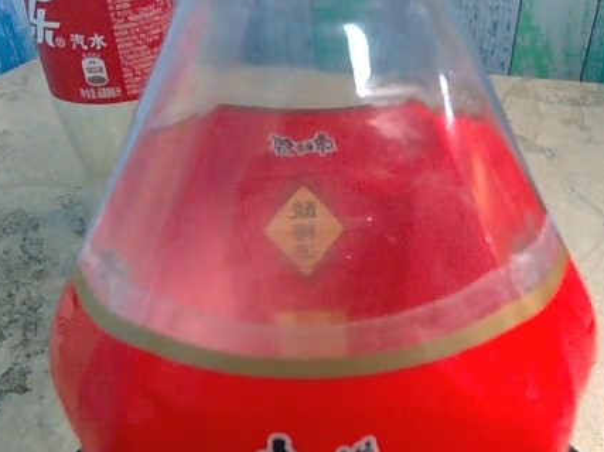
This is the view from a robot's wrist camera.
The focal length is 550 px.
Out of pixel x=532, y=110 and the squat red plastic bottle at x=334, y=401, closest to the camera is the squat red plastic bottle at x=334, y=401.
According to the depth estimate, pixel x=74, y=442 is 0.236m from the camera.
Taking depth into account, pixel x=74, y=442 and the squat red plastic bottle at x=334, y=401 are 0.231m apart.
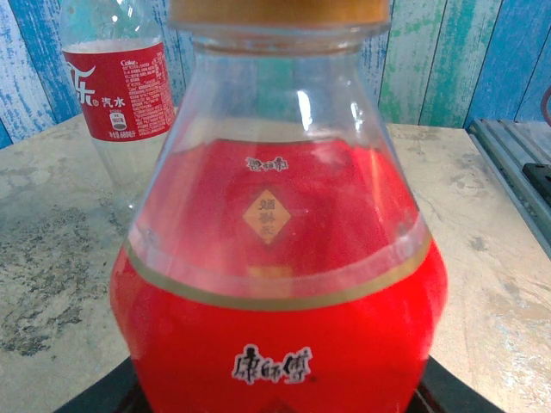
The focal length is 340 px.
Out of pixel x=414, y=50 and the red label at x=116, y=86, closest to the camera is the red label at x=116, y=86.
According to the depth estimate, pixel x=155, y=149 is 0.278m from the camera.
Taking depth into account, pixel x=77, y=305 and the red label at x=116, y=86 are 0.168m apart.
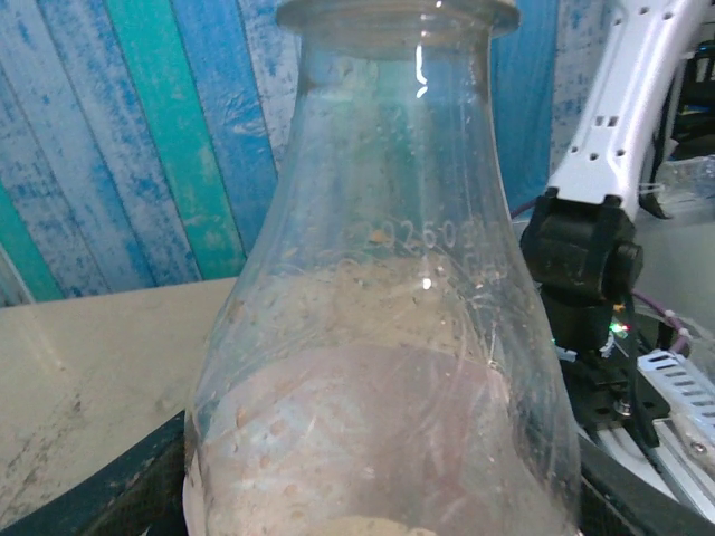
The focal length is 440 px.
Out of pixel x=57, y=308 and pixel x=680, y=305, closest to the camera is pixel x=680, y=305.
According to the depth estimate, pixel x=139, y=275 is 0.718m from the camera.
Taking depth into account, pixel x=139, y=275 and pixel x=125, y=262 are 0.028m apart.
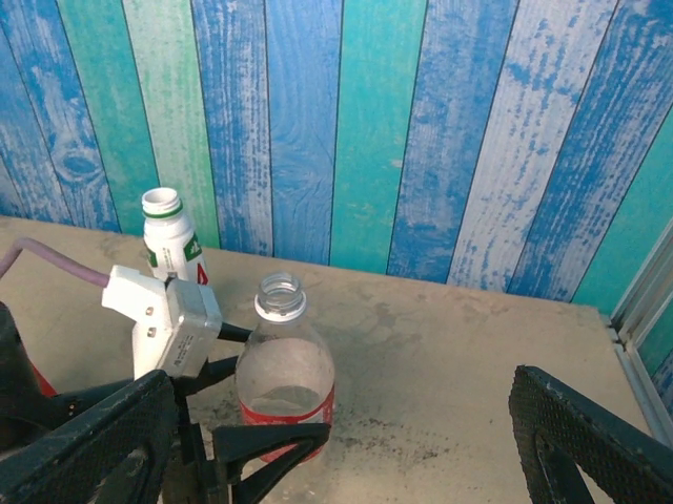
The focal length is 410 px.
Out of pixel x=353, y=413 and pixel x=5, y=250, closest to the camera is pixel x=353, y=413.
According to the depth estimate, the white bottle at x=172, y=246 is 0.439m from the camera.
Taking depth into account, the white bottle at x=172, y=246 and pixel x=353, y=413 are 0.270m apart.
